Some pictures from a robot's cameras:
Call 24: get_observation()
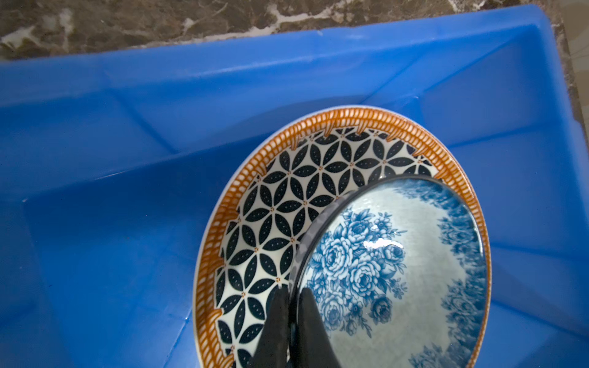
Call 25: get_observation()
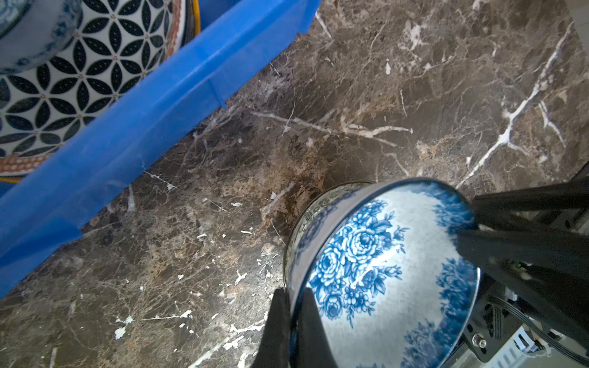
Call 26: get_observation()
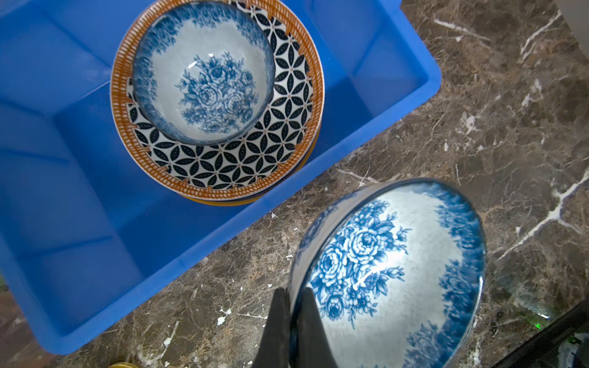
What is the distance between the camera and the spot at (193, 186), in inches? 7.7
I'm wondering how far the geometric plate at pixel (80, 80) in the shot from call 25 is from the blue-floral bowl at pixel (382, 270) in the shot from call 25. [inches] 9.6
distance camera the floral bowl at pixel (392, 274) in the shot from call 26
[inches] 5.6
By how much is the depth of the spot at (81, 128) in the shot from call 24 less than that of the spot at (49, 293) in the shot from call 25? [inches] 3.7
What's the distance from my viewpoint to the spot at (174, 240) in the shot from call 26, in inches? 9.5
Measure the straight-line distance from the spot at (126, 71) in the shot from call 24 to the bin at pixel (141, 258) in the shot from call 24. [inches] 4.8
